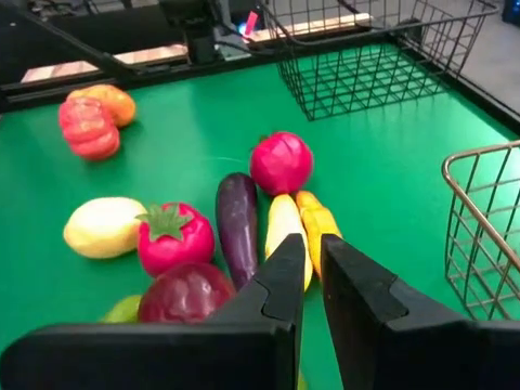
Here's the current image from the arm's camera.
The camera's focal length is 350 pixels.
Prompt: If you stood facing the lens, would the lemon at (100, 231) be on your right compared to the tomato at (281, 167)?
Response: Yes.

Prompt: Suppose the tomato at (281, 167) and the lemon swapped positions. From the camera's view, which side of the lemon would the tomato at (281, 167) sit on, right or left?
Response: Left.

